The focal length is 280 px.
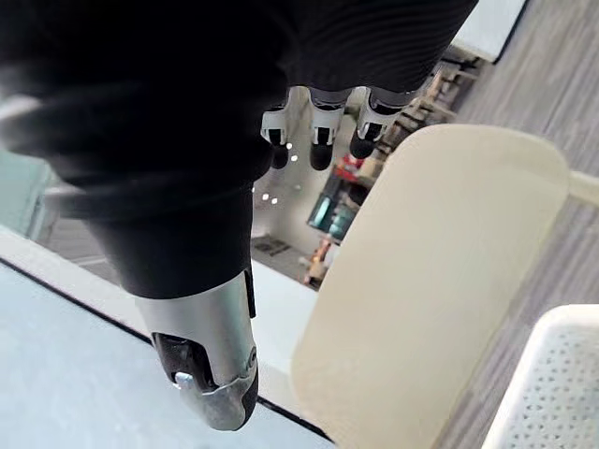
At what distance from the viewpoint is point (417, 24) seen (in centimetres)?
6.9

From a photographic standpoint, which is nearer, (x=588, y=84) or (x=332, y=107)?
(x=332, y=107)

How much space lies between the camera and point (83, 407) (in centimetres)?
50.3

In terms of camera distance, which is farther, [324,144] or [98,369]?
[98,369]

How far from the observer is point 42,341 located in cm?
56.6

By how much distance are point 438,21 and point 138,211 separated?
3.16 inches

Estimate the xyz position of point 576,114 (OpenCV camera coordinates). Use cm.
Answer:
(106.7, -45.4, 105.5)

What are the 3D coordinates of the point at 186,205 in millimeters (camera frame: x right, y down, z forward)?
(-19, -5, 49)

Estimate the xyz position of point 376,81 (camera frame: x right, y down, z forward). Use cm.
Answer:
(2.8, -5.1, 9.5)

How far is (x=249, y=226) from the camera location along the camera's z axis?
2.46 inches

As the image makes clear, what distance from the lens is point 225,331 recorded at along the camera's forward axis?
0.207 feet

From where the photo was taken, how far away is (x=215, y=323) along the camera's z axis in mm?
61

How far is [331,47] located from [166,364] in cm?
8.7

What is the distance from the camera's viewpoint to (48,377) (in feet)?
1.736

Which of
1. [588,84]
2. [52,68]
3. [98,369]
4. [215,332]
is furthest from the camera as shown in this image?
[588,84]

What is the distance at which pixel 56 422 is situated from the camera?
502 millimetres

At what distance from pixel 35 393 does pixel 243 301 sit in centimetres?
71.9

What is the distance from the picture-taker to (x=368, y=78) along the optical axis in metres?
0.092

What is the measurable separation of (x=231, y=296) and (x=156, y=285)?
15 millimetres

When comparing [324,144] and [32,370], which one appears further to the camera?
[32,370]

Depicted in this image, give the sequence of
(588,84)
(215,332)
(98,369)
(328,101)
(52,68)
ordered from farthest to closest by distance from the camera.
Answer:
(588,84)
(98,369)
(328,101)
(215,332)
(52,68)

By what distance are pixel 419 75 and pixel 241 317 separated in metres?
0.094

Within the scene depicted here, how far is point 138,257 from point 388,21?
0.249 feet
